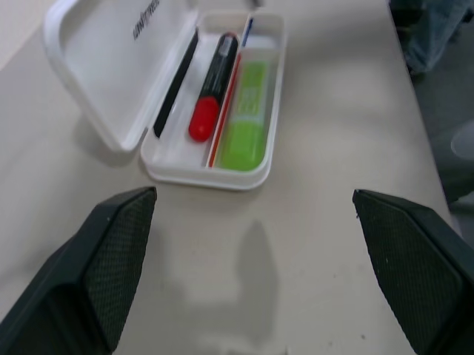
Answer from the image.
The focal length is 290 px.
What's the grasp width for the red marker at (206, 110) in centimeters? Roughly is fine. around 2 cm
